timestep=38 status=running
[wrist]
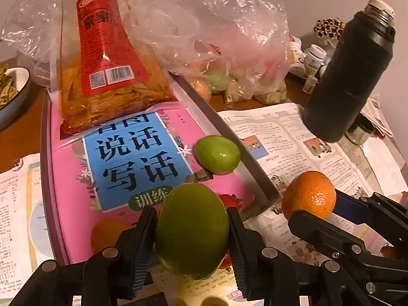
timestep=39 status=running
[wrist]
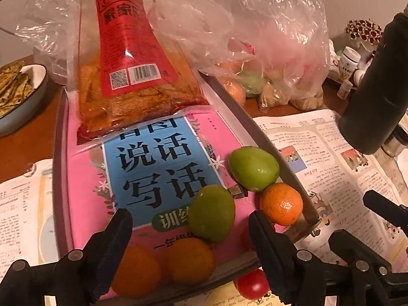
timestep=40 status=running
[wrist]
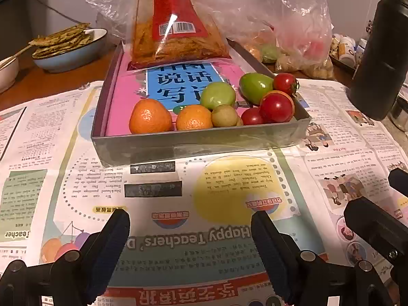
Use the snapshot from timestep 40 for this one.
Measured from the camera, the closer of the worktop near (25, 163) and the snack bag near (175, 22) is the worktop.
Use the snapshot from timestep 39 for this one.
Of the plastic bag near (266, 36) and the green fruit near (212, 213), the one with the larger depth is the plastic bag.
